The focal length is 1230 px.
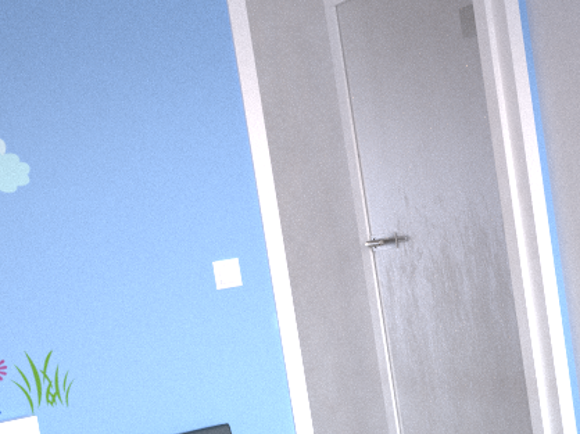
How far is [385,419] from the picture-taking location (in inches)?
206

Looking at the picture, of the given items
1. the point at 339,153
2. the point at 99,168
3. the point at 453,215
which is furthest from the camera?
the point at 339,153

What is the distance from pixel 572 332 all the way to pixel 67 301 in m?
1.72

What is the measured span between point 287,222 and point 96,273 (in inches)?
98.8

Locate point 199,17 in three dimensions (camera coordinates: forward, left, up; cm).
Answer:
(356, 25, 56)

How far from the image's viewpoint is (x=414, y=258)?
4599mm

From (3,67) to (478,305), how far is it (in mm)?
1867

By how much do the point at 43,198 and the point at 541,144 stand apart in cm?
168

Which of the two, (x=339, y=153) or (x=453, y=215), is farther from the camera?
(x=339, y=153)

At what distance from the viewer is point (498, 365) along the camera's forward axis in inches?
167

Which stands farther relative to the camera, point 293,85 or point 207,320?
point 293,85

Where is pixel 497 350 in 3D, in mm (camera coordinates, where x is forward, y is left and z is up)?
(4246, -725, -463)

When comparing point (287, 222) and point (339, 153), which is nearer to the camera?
point (339, 153)

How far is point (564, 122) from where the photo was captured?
3986mm

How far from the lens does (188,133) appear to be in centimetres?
352

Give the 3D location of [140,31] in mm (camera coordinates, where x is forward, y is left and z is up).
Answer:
(3483, 409, 506)

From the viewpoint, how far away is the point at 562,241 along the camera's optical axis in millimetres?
4056

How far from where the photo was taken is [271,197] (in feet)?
11.8

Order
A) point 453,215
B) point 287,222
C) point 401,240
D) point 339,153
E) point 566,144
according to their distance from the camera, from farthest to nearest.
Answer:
point 287,222
point 339,153
point 401,240
point 453,215
point 566,144

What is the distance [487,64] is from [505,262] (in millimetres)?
661

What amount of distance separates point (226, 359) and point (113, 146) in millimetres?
675

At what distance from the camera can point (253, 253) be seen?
3575mm

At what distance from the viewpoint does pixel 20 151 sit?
130 inches
